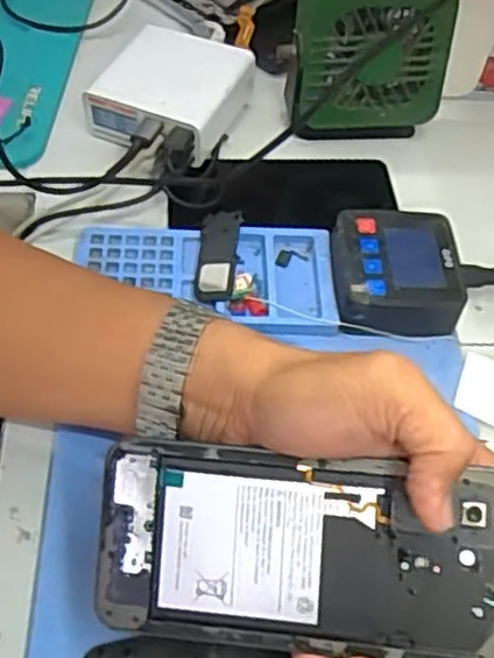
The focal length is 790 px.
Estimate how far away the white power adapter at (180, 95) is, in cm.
54.4
